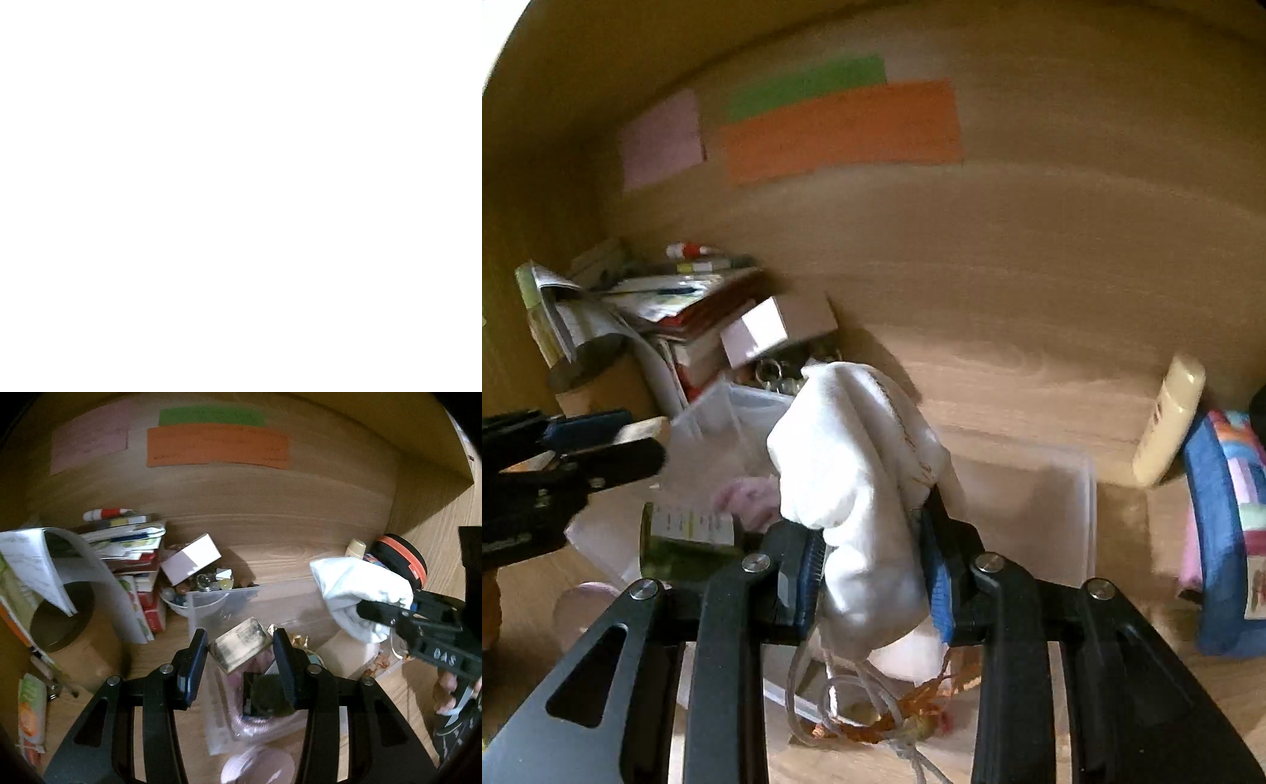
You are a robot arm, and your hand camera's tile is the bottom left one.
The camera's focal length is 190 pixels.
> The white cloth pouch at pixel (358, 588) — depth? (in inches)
about 5.2 inches
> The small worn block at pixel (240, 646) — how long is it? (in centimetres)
about 3.8 centimetres
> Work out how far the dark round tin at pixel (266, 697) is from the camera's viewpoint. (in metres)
about 0.121 metres
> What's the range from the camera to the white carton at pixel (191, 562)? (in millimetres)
about 221 millimetres
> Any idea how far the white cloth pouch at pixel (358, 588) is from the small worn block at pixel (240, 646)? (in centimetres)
about 10.7 centimetres
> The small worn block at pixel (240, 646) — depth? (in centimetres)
about 11.4 centimetres
